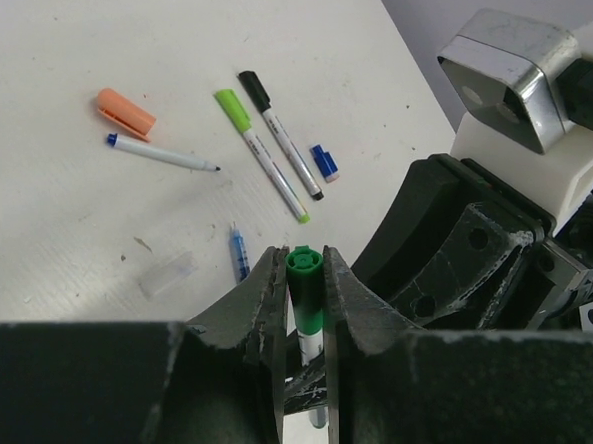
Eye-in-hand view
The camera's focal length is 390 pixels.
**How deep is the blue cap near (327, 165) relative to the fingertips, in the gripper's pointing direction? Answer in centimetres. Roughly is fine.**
21

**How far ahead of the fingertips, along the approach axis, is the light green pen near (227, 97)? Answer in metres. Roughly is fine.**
0.21

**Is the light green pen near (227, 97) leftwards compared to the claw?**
Yep

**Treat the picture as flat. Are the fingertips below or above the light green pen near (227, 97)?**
Below

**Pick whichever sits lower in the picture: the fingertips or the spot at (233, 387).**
The spot at (233, 387)

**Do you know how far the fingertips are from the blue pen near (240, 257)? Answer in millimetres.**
177

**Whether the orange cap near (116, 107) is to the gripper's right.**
Nope

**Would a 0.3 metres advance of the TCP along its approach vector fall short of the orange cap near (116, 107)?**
Nope

